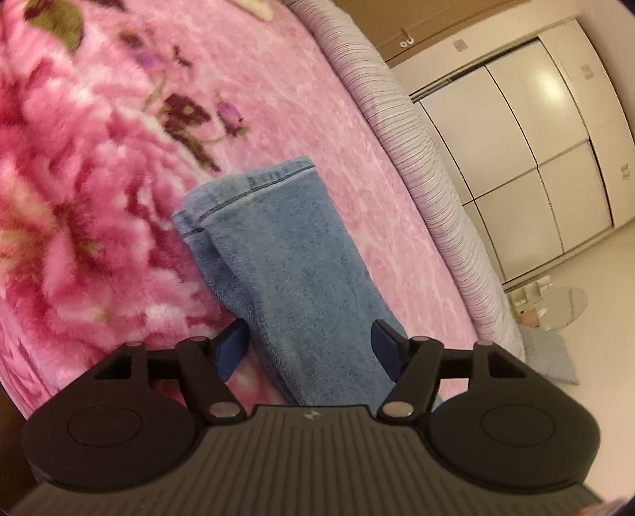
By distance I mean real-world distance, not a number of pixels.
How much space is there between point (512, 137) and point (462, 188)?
535mm

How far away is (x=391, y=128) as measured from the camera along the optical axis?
63.8 centimetres

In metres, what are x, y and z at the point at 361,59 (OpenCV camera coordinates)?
(0.107, -0.465, 0.574)

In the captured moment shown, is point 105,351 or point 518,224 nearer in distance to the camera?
point 105,351

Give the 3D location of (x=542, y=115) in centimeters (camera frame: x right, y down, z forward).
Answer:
(151.4, -96.3, 138.0)

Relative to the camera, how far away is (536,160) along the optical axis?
61.36 inches

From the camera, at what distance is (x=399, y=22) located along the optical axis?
1.446 meters

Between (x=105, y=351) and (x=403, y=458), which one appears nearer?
(x=403, y=458)

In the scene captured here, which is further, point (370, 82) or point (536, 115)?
point (536, 115)

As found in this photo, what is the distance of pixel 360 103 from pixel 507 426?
69.6 cm

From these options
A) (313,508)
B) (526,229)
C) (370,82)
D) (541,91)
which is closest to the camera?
(313,508)

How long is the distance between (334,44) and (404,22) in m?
1.498

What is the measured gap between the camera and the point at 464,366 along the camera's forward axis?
87 millimetres

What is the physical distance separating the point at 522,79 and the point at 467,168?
2.587ft

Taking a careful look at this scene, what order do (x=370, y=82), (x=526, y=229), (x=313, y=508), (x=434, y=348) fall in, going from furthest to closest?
(x=526, y=229) > (x=370, y=82) > (x=434, y=348) > (x=313, y=508)

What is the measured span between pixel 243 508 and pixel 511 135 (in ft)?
7.192

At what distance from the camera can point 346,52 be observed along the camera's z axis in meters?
0.556

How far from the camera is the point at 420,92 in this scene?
64.27 inches

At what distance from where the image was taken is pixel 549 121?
1.374 meters

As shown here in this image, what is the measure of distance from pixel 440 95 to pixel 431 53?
0.967 feet

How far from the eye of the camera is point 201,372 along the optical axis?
0.077m

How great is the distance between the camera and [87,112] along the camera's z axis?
0.389 feet

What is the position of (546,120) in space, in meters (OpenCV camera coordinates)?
(1.548, -0.933, 1.384)
